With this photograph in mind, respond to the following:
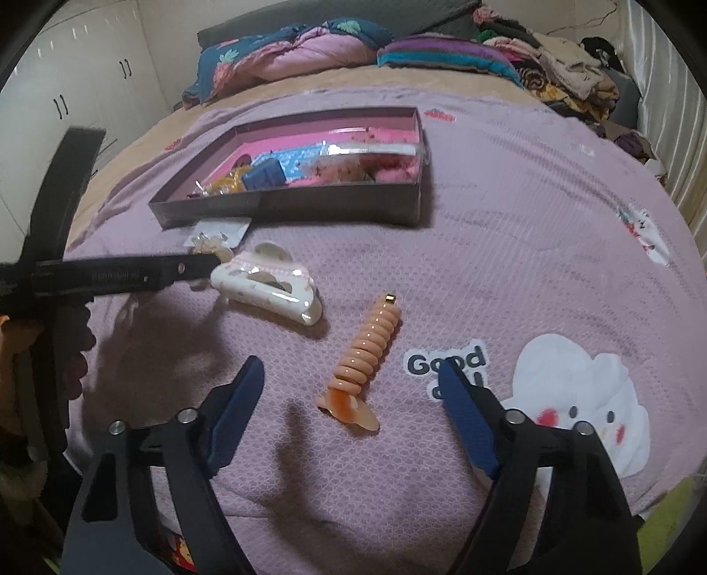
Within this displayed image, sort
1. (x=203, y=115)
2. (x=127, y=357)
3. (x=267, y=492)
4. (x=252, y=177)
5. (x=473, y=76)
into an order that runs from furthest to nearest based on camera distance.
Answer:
(x=473, y=76), (x=203, y=115), (x=252, y=177), (x=127, y=357), (x=267, y=492)

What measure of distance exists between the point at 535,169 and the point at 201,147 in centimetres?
54.4

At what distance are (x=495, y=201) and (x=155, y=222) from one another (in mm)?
395

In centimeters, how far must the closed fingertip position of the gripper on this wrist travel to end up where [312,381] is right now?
3.1

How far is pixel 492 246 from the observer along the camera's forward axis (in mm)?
182

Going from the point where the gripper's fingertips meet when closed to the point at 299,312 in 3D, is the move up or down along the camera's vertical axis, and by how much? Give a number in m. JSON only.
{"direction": "up", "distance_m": 0.025}

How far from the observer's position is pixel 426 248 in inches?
7.44

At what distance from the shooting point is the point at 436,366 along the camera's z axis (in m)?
0.139

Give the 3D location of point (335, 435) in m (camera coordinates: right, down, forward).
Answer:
(-0.008, 0.074, 0.126)

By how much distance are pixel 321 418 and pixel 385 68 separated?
1214 mm

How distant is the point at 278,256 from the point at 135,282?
9.0cm

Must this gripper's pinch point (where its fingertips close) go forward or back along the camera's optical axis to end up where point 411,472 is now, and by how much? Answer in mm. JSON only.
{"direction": "back", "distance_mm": 19}

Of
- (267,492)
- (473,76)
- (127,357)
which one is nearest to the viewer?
(267,492)

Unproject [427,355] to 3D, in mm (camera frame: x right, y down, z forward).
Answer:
(42, 36, 143)

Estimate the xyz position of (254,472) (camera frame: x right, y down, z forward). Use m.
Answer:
(-0.052, 0.097, 0.115)

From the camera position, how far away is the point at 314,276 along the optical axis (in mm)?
188

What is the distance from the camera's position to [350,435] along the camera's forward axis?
0.409ft

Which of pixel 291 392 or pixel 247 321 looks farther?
pixel 247 321

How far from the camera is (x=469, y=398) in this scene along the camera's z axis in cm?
8.3

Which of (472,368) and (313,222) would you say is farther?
(313,222)

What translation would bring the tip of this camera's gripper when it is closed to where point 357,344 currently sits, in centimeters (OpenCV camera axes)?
(0.3, -0.8, 1.5)

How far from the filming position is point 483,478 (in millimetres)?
100

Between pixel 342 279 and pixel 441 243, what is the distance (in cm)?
7.8

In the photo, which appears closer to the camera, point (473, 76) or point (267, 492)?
point (267, 492)

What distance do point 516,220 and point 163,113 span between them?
313.7 cm

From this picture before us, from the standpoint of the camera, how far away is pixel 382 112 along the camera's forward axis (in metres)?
0.325

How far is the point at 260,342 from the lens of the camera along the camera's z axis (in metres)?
0.162
